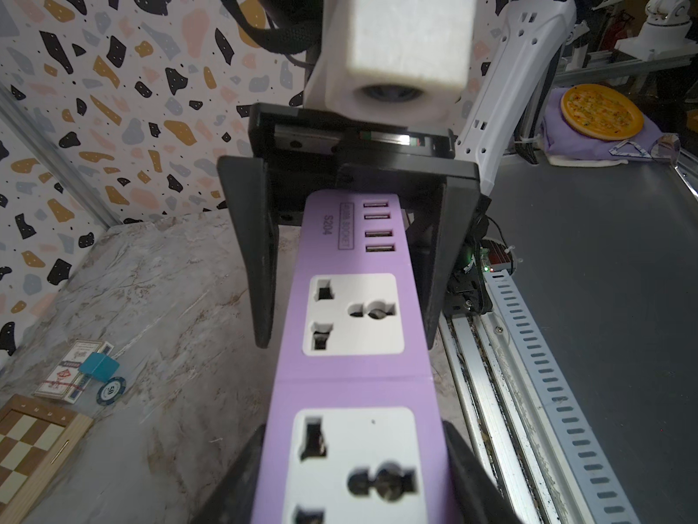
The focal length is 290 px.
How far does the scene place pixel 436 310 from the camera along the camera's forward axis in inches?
5.46

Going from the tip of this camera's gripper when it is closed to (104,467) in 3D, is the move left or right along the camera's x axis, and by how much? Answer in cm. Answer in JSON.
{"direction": "left", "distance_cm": 30.5}

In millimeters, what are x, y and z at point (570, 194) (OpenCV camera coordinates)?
(445, -125, 579)

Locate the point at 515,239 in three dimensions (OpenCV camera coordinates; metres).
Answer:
(0.299, -0.037, 0.519)

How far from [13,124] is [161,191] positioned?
251 millimetres

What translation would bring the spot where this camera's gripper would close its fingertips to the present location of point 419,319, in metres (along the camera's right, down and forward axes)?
(0.021, -0.035, 0.006)

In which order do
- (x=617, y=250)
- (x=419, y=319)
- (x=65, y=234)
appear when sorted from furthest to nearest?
1. (x=65, y=234)
2. (x=617, y=250)
3. (x=419, y=319)

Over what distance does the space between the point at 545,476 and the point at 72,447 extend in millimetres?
567

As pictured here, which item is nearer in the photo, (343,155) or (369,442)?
(369,442)

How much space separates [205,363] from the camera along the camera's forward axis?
439mm

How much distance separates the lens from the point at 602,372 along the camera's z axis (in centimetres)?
35.3

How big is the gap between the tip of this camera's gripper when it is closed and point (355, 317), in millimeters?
37

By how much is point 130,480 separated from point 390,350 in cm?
43.3

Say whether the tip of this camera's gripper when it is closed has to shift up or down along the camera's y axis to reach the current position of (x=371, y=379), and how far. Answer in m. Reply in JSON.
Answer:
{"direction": "up", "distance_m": 0.021}

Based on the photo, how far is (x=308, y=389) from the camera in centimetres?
8.5

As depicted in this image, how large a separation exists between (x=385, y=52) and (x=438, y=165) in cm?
8.3

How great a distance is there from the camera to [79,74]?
0.57 m

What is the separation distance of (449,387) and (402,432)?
33.3cm

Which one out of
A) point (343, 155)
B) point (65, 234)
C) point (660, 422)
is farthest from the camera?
point (65, 234)

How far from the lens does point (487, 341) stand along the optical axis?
0.40 metres

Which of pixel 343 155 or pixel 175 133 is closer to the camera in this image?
pixel 343 155

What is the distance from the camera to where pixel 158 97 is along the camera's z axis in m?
0.61

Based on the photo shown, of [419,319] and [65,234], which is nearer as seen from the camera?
[419,319]

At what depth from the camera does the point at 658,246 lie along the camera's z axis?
466 mm

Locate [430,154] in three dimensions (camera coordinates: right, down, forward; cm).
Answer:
(4.1, -5.0, 14.7)

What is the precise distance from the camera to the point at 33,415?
1.276ft

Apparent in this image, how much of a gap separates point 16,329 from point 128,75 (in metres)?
0.48
